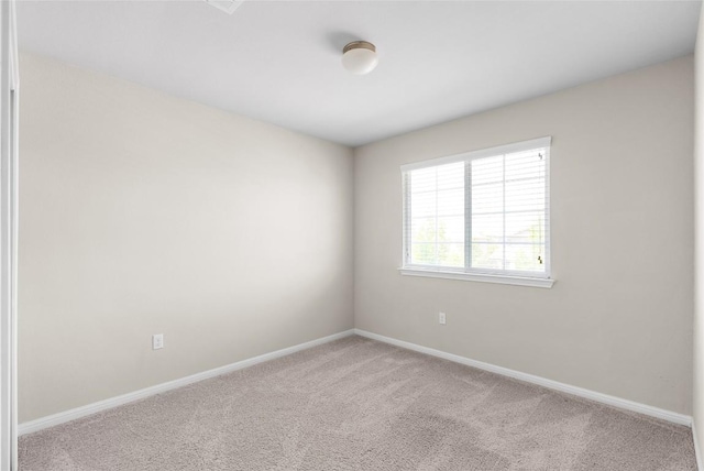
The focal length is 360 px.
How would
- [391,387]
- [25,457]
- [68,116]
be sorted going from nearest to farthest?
[25,457]
[68,116]
[391,387]

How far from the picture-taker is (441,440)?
2.21 metres

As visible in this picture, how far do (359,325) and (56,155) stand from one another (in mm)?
3440

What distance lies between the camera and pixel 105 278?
2.61m

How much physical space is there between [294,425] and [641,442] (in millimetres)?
2159

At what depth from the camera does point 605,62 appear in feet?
7.98

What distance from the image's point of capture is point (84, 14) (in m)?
1.93

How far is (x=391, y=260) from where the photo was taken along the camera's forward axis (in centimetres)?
418

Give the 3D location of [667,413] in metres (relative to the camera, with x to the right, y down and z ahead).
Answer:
(2.13, 1.20, 2.42)

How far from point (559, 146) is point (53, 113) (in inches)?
146

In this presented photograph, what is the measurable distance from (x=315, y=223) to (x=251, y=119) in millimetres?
1314

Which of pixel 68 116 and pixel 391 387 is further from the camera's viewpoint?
pixel 391 387

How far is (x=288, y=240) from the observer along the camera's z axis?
12.7 ft

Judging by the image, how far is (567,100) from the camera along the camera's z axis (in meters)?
2.86

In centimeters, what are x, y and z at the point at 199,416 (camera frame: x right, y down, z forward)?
(-107, 127, 250)

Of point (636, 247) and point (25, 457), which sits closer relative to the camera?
point (25, 457)

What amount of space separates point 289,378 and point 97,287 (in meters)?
1.67

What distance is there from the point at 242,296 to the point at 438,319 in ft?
6.56

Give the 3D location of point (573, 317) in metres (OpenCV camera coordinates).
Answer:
(1.76, 0.65, 2.84)

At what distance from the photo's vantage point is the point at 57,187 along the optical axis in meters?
2.40

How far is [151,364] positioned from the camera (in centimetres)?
284

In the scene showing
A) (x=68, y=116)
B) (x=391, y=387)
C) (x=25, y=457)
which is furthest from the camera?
(x=391, y=387)
